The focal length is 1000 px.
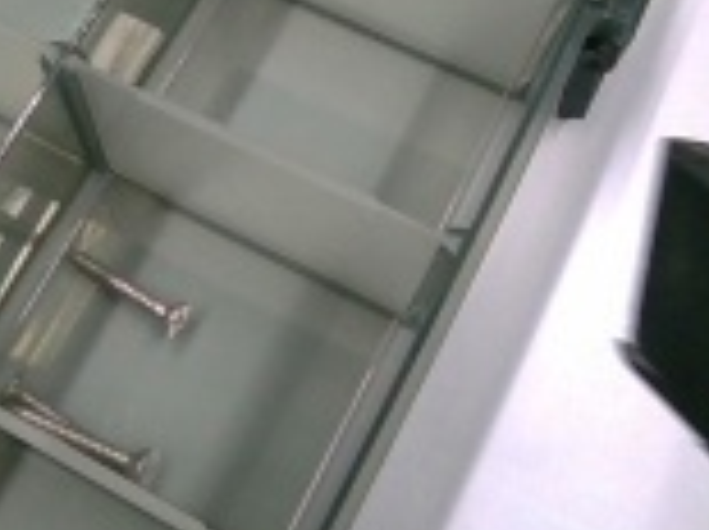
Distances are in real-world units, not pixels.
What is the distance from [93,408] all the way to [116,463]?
1.0 cm

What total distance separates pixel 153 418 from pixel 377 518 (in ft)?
0.13

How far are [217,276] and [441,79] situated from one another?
57mm

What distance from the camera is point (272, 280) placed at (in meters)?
0.17

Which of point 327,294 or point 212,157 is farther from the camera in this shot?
point 327,294

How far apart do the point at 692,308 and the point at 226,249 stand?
0.10 meters

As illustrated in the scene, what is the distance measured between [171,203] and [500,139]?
0.06m

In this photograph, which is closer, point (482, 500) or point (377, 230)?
point (377, 230)

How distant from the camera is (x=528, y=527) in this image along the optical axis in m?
0.17

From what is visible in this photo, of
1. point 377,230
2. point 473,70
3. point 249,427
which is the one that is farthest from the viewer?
point 473,70

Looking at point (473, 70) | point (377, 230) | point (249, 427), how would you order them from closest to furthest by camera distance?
point (377, 230), point (249, 427), point (473, 70)

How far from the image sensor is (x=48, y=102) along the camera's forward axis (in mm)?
141

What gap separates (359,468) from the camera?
12.9 centimetres

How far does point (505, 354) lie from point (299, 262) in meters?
0.04

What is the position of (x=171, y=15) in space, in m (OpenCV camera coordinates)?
(-0.033, -0.045, 0.176)

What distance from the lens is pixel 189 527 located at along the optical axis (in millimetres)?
139

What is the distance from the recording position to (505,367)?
17.5 centimetres

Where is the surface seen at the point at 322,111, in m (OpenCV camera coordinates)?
(-0.006, -0.029, 0.185)

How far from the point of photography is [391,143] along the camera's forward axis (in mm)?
185

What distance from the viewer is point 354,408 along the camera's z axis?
0.557ft

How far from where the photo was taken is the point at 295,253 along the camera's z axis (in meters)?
0.17

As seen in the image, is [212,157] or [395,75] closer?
[212,157]

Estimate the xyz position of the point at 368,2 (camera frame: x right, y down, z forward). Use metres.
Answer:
(0.002, -0.048, 0.182)
